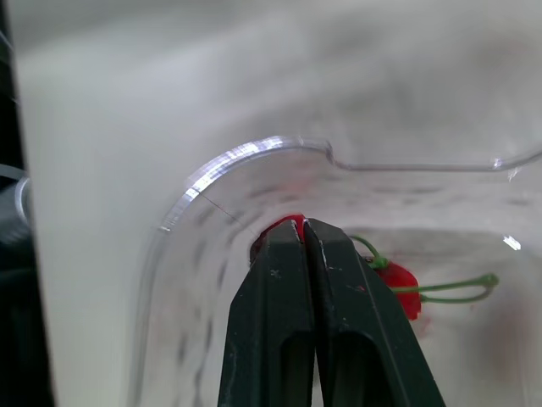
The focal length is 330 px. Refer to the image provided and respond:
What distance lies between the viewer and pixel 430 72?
16.5 cm

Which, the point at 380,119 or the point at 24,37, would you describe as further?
the point at 24,37

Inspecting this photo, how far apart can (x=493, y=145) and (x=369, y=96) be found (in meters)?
0.062

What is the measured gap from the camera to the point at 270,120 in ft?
0.572

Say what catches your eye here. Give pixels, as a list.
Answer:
- cherry (300,223)

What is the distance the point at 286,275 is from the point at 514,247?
0.414ft

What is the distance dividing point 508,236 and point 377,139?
0.072 meters

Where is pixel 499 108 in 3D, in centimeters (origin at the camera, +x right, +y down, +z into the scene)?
(10.7, -4.5, 15.6)

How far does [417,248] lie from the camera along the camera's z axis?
0.149m

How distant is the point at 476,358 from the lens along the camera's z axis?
13.5 centimetres

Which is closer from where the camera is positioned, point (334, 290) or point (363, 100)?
point (334, 290)

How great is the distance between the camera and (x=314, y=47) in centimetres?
17.9

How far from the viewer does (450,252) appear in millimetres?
146

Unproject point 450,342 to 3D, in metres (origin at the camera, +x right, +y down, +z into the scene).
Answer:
(0.074, 0.058, 0.138)

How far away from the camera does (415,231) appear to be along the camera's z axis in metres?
0.151

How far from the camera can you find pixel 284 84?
17.7 centimetres

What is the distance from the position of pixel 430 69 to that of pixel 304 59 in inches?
2.54
